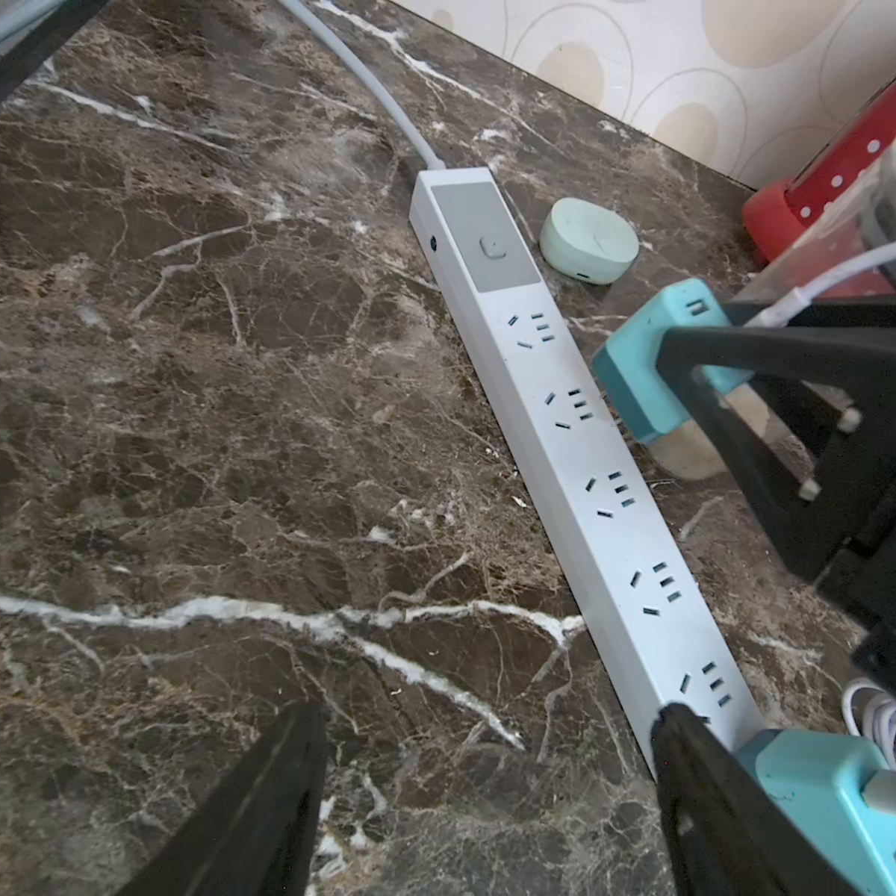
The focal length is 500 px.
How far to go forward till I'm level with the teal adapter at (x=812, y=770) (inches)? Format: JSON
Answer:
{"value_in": 1.6}
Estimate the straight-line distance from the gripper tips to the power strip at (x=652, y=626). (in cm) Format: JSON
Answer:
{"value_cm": 13.4}
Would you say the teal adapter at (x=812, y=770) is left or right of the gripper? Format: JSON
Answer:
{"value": "right"}
